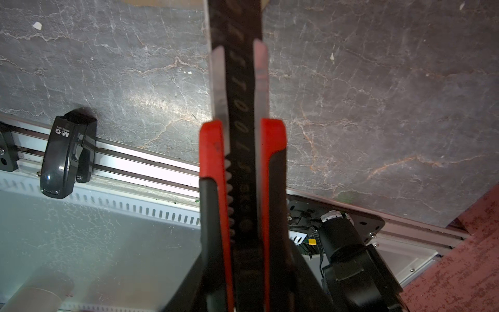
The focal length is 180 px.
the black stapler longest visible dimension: 111 millimeters
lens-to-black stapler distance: 210 millimeters
